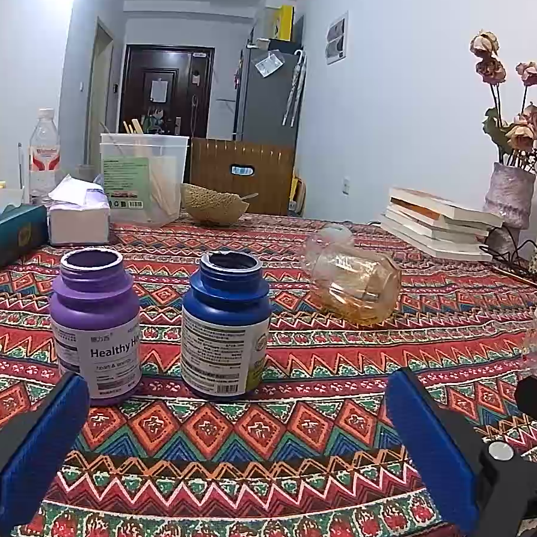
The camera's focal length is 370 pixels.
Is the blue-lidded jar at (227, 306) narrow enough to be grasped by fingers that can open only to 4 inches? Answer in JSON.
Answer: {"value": true}
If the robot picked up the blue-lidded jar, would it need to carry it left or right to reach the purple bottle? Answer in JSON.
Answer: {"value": "left"}
